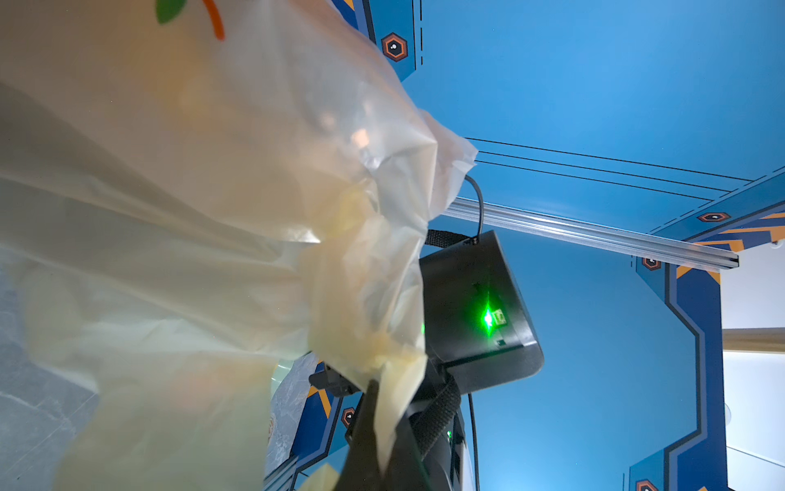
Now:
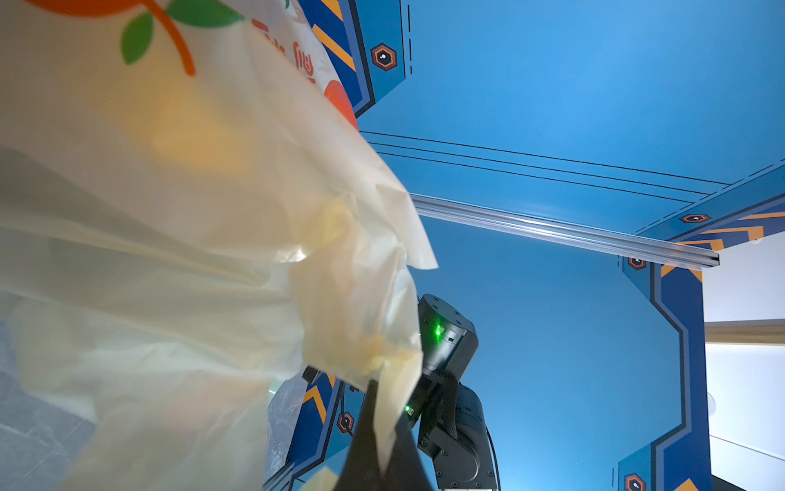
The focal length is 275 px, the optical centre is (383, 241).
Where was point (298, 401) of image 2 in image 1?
[303, 395]
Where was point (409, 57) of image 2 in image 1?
[420, 48]
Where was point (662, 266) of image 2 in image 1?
[678, 268]
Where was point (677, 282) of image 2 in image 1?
[694, 284]
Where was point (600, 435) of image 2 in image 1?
[611, 439]
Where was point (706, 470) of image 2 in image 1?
[722, 480]
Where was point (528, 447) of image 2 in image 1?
[535, 448]
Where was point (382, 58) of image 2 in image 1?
[392, 48]
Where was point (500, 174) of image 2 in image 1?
[510, 170]
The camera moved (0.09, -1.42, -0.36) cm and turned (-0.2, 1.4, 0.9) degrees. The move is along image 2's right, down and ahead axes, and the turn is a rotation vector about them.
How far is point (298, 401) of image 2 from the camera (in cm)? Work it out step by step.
In image 1: (303, 395)
Lens distortion: small, but non-square pixels can throw off triangulation
Depth ≈ 66.3 cm
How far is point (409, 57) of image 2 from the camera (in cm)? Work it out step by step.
In image 1: (420, 48)
Lens distortion: small, but non-square pixels can throw off triangulation
Depth ≈ 43.6 cm
